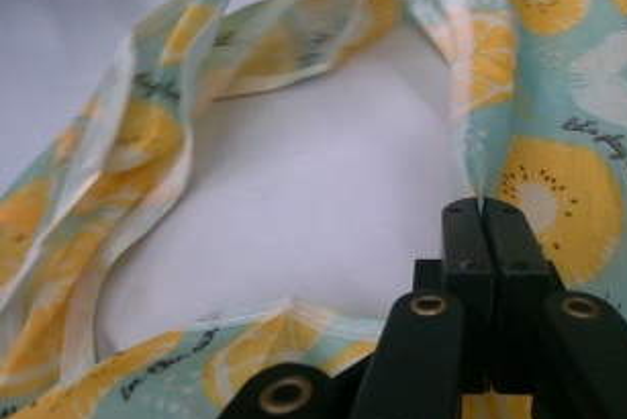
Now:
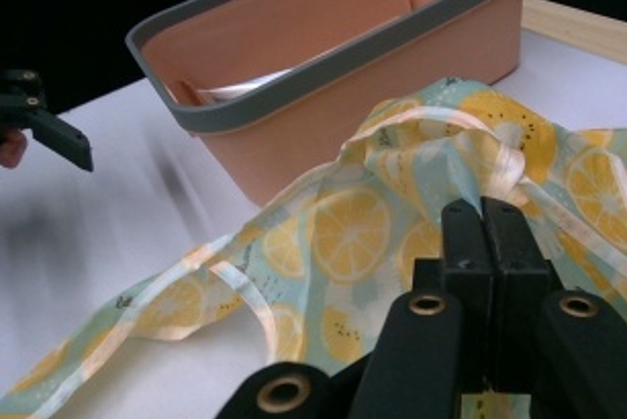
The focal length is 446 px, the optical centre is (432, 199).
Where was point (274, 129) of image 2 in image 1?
out of view
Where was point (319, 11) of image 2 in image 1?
out of view
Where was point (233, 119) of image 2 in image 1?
out of view
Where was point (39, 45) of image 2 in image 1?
out of view
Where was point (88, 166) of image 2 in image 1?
out of view
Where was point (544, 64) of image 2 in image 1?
out of view
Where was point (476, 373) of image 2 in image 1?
on the gripper
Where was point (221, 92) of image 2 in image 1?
out of view
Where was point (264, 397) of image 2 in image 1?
on the gripper
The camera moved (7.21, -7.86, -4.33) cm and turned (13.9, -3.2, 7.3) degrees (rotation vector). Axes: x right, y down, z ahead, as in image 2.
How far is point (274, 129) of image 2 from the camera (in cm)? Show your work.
In image 1: out of view, so can't triangulate
Estimated depth ≈ 25.9 cm
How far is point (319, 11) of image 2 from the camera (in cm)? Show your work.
In image 1: out of view, so can't triangulate
Estimated depth ≈ 41.4 cm
